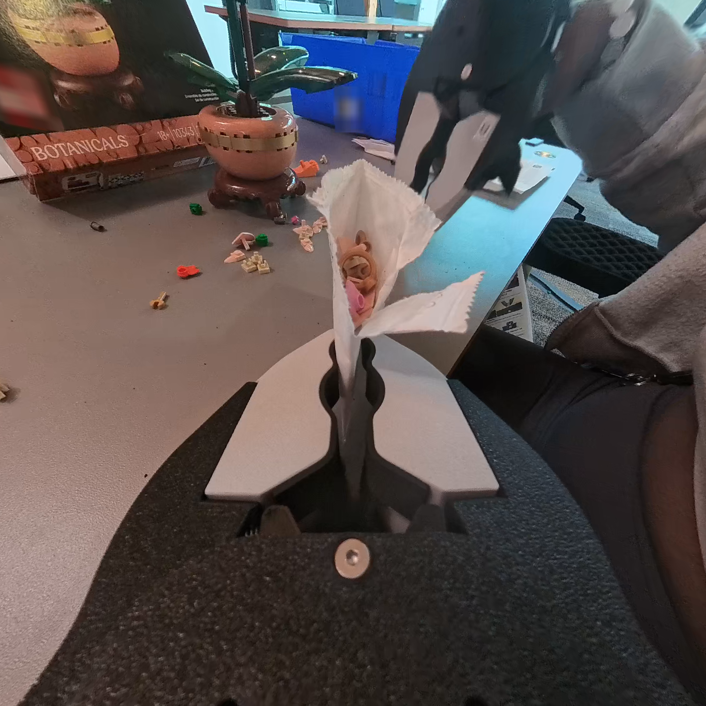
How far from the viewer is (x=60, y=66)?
0.739 ft

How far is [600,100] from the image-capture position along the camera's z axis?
21.9cm

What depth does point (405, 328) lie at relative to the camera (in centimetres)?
8.7

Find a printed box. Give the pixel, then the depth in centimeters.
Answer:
(95, 153), 24.6 centimeters

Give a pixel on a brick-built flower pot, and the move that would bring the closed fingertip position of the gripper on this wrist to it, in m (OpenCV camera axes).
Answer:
(248, 145), offset (-0.083, -0.156, 0.091)

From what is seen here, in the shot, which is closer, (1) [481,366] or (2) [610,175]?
(2) [610,175]

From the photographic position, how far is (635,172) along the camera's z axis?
23.8 centimetres

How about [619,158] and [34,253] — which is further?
[619,158]

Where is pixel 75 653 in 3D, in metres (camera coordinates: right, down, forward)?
(-0.041, 0.044, 0.043)

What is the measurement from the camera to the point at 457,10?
17.8 cm

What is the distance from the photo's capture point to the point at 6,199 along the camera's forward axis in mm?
267

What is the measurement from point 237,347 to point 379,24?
3.179 meters

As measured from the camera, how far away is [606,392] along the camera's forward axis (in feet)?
0.884

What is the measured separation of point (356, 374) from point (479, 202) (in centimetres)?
29.8

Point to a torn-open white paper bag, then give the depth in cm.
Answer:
(382, 214), 12.2 cm

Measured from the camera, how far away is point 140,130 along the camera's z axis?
26.4 centimetres

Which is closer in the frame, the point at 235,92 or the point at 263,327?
the point at 263,327

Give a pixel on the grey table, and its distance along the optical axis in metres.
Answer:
(114, 382), 0.153 metres

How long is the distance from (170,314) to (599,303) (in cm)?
38.0

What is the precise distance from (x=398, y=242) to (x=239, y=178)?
229 mm

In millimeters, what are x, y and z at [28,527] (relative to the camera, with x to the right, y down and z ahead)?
(-120, 65, 110)
